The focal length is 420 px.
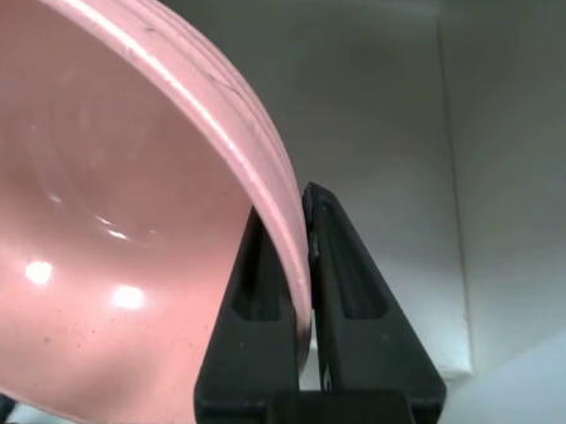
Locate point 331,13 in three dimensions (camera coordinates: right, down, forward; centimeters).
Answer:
(5.8, -24.1, 49.5)

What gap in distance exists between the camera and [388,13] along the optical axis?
1.654 feet

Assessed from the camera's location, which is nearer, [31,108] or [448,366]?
[31,108]

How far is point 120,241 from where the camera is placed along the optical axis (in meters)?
0.157

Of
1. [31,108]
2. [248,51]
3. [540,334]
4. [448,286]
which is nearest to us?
[31,108]

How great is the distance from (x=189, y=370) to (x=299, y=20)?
0.446 metres

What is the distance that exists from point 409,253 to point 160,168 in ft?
0.748

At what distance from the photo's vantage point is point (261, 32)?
46.9cm

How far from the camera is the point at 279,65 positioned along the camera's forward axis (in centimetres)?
43.7

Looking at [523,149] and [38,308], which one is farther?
[523,149]

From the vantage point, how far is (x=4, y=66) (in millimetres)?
118

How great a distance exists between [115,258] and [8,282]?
38 mm

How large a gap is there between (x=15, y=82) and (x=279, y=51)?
0.365 meters

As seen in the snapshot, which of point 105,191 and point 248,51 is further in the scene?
point 248,51

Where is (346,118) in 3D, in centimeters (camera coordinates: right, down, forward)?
(6.1, -8.9, 39.5)

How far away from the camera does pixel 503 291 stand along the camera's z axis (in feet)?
0.839

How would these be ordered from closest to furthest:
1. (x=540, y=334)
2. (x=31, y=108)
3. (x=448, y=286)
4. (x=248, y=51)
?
(x=31, y=108), (x=540, y=334), (x=448, y=286), (x=248, y=51)

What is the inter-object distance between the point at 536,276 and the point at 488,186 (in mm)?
94

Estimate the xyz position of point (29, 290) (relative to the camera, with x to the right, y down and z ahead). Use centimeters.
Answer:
(-9.4, 2.9, 14.8)

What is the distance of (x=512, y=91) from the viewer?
290 mm

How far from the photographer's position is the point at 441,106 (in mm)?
408

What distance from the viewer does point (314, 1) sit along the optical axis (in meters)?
0.510

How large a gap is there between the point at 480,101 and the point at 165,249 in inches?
11.80
